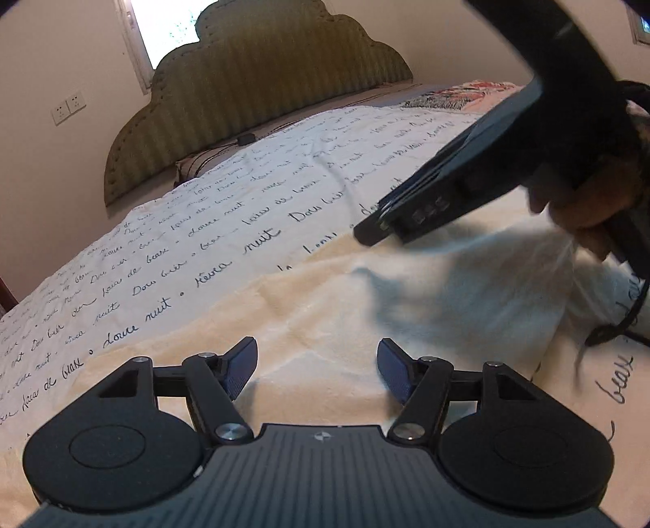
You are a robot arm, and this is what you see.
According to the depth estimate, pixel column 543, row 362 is 13 centimeters from the camera.
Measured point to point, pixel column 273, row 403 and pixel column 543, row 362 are 15 centimeters apart.
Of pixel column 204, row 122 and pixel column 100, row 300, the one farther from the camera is pixel column 204, row 122.
